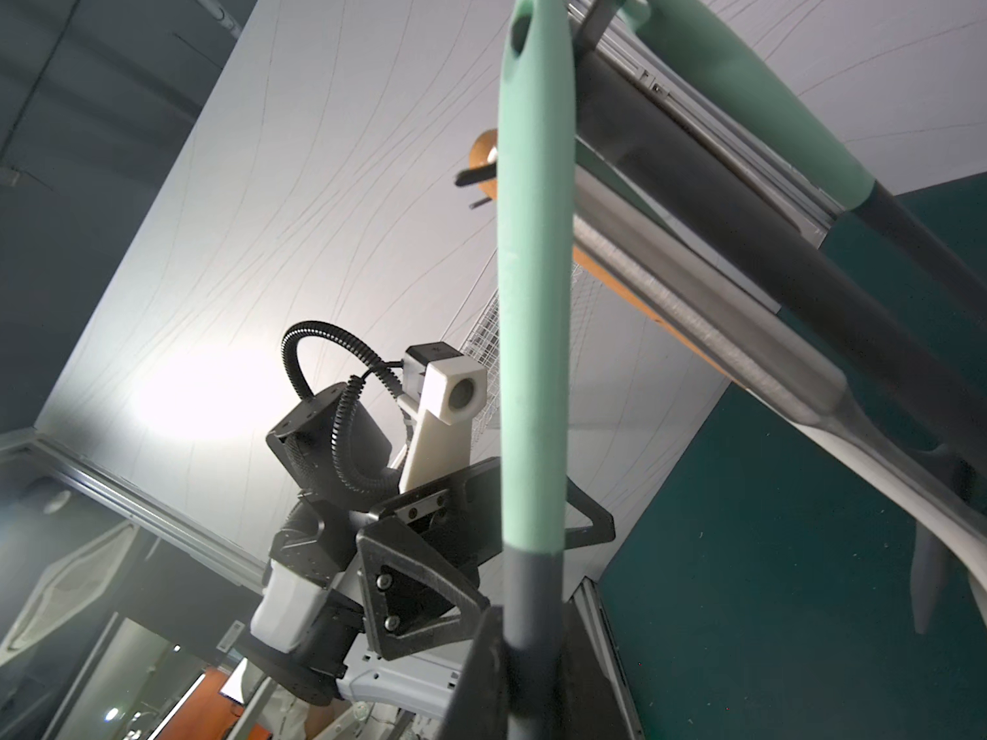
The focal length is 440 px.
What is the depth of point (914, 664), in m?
0.316
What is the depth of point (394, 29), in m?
0.665
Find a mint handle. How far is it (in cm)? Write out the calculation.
Position in the image: (534, 338)
Edge pixels: (498, 275), (569, 276)
Apparent span = √((569 - 498)² + (276 - 275)²) = 71 px
True span ≈ 1.1 cm
Distance from the camera = focal length · true span / apparent span = 440 · 1.1 / 71 = 6.8 cm
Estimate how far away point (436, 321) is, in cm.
72.8
